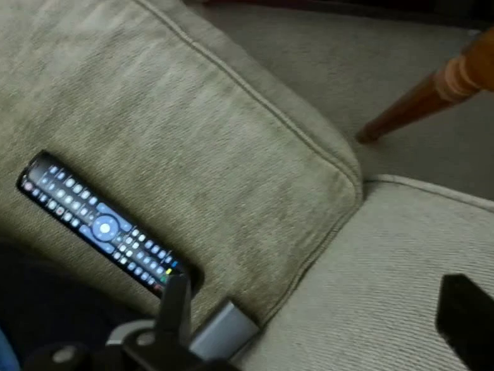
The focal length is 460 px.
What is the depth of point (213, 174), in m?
0.484
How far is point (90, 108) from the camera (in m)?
0.482
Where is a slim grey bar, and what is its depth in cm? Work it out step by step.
Location: (226, 330)
Edges: (206, 321), (239, 351)
Span in pixels = sqrt((239 - 206)^2 + (351 - 321)^2) = 45 px
Actual span: about 5.1 cm
Distance = focal length * actual span / span in pixels = 460 * 5.1 / 45 = 52.1 cm
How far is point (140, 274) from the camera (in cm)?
47.7
